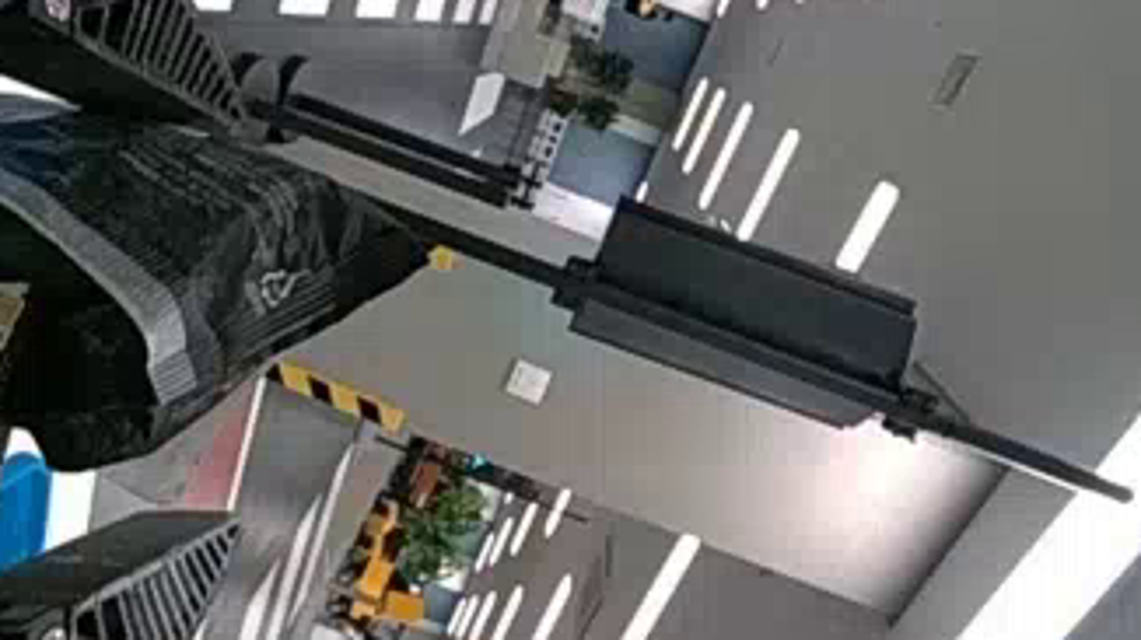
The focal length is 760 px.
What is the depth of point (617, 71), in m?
10.423
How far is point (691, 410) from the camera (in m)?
2.603
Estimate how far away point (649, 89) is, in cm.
1068.2
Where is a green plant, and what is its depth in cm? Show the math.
Pixel: (442, 526)
Opposite edges: (402, 528), (468, 537)
Span in the image = √((468 − 402)² + (537 − 528)²) = 67 px
Actual span ≈ 73.6 cm
Distance = focal length × actual span ÷ span in the image = 760 × 73.6 ÷ 67 = 834.9 cm
